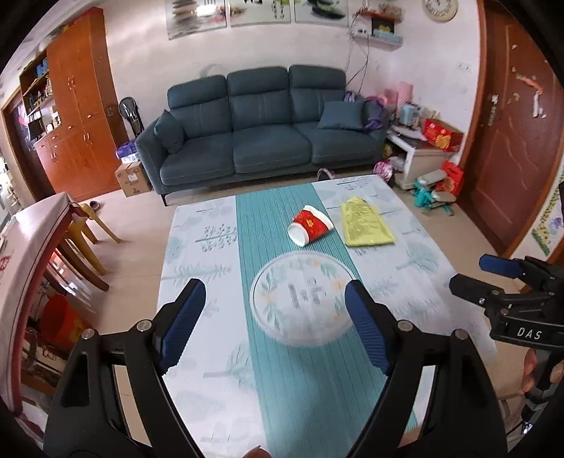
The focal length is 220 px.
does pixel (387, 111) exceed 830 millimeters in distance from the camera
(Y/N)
Y.

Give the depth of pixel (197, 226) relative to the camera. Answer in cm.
About 53.0 centimeters.

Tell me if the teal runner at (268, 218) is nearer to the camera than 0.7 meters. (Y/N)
Y.

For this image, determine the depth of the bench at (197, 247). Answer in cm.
About 47.7 centimeters.

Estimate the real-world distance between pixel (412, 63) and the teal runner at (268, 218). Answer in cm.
About 246.6 centimeters.

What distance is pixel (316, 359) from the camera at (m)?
About 0.285 meters.

